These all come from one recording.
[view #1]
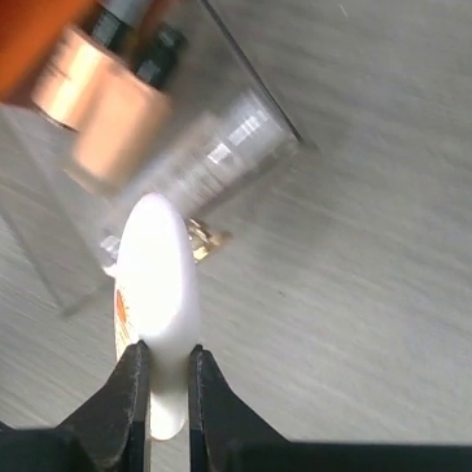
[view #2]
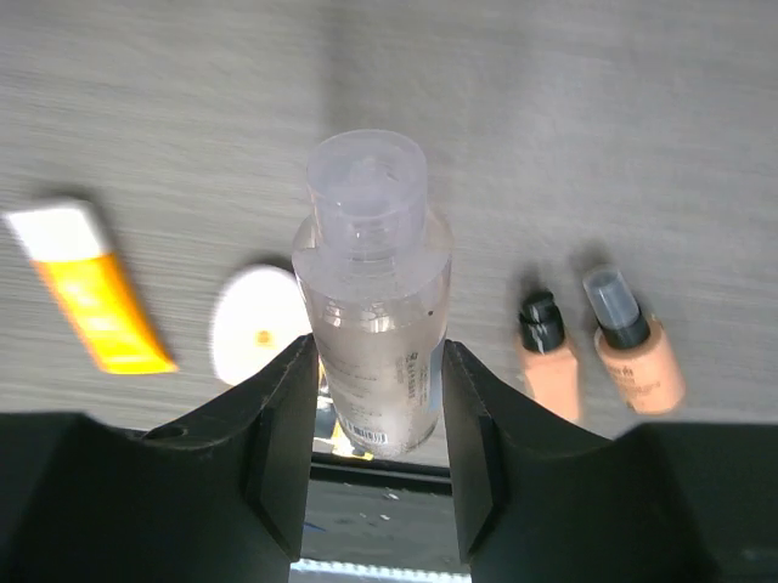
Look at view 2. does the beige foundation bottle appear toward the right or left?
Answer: right
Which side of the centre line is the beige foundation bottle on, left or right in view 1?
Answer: left
